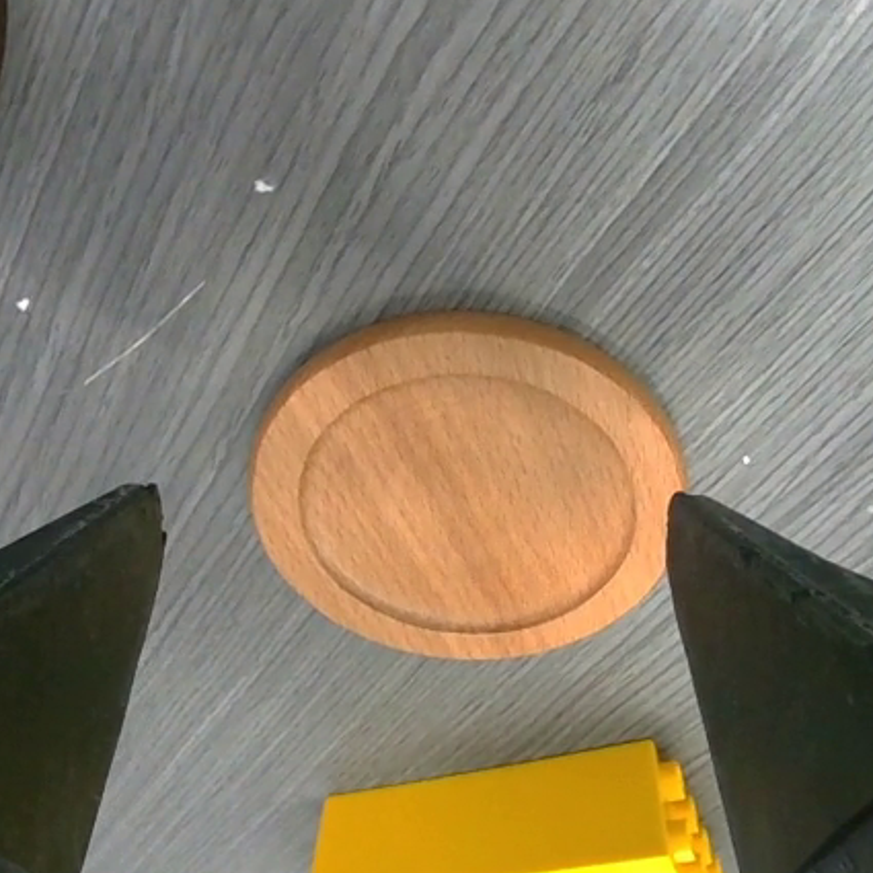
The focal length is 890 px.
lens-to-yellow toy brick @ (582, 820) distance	221 mm.
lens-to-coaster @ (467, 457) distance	176 mm.
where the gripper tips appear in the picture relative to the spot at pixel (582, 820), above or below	Above.
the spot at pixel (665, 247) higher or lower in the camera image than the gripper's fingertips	Higher.
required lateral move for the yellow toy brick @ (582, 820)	Right.
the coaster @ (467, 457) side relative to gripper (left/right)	Right.
